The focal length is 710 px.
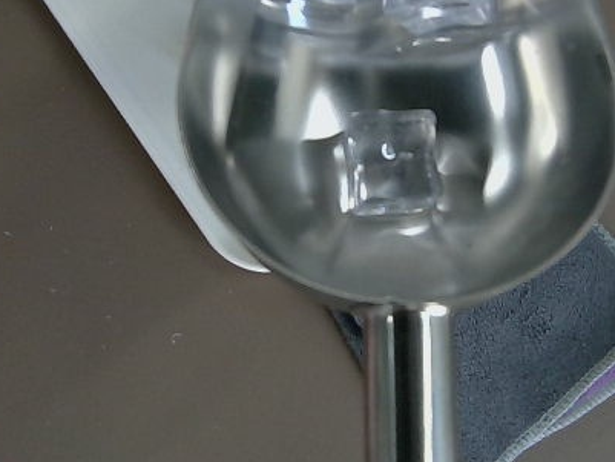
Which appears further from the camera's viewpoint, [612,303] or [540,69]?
[612,303]

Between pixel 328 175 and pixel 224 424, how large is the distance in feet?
0.741

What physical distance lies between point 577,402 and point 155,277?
0.206m

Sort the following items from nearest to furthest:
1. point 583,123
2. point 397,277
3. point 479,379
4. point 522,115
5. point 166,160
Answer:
1. point 397,277
2. point 522,115
3. point 583,123
4. point 479,379
5. point 166,160

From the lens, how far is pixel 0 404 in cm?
34.2

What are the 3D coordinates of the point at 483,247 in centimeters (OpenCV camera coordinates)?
(3.4, 0.3, 13.6)

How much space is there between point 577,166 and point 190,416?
0.234m

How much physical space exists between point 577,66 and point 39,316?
27.1 centimetres

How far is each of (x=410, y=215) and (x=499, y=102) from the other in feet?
0.137

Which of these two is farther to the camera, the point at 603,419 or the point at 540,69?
the point at 603,419

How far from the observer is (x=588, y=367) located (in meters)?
0.325

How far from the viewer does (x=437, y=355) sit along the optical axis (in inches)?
4.21

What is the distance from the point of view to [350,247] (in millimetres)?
129

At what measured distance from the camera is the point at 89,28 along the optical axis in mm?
358

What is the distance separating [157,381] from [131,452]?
34 millimetres

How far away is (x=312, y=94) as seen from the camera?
6.10 inches

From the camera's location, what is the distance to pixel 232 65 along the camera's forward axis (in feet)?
0.526

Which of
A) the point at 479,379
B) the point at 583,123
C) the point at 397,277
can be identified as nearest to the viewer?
the point at 397,277

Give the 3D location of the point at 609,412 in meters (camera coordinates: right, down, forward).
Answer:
(0.144, 0.086, 0.332)

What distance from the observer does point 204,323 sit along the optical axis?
343 millimetres

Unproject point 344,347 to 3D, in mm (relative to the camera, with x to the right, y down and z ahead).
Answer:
(18, 56, 339)

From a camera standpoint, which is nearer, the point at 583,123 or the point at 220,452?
the point at 583,123

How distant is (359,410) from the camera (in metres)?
0.336
